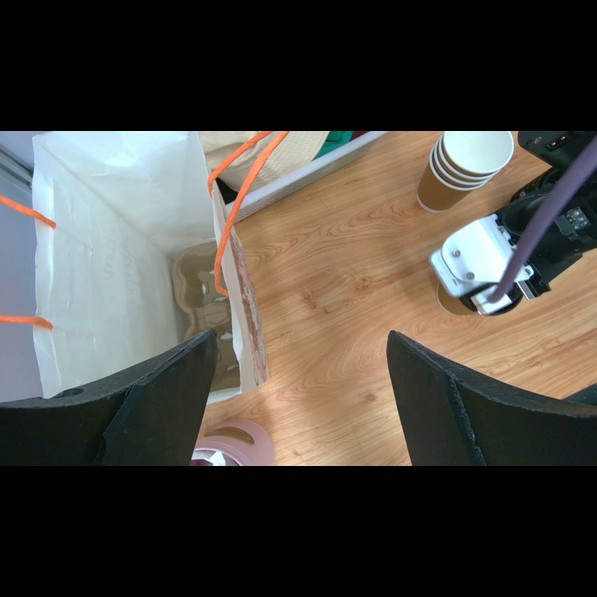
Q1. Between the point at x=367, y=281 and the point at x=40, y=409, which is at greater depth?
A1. the point at x=367, y=281

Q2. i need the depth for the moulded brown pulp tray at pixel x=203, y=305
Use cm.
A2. 44 cm

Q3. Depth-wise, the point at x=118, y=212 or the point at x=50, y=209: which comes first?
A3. the point at x=50, y=209

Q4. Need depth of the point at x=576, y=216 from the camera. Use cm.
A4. 23 cm

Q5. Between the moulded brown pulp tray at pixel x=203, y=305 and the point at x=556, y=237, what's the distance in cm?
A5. 41 cm

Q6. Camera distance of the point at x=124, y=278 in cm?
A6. 30 cm

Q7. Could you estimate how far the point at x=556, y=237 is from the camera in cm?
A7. 24 cm

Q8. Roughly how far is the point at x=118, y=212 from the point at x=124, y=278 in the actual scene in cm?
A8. 7 cm

